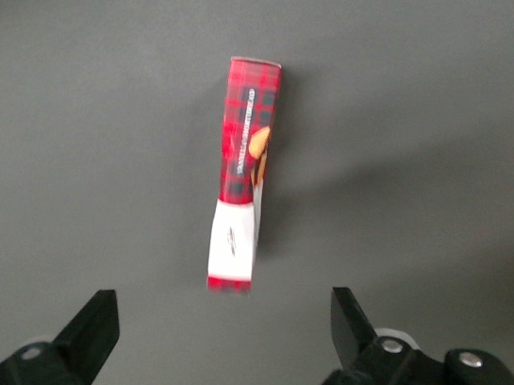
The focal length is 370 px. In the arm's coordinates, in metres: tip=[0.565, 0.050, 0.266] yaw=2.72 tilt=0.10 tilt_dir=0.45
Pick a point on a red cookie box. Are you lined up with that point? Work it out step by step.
Red cookie box: pixel (244, 174)
Going straight down, the gripper lands at: (244, 193)
Gap right in the image ≈ 0.000 m
Gap up in the image ≈ 0.017 m
Image right, in the arm's axes = (cos(yaw), sin(yaw)) = (cos(2.72), sin(2.72)) = (-0.912, 0.409)
Image up, in the arm's axes = (-sin(yaw), cos(yaw)) = (-0.409, -0.912)
Move = gap right × image right + gap up × image up = 0.000 × (-0.912, 0.409) + 0.017 × (-0.409, -0.912) = (-0.007, -0.016) m
Goal = tip + move = (0.565, 0.050) + (-0.007, -0.016) = (0.558, 0.034) m
Length of the move = √((-0.007)² + (-0.016)²) = 0.017 m
Lined up (within 0.02 m)? 0.017 < 0.02, so yes
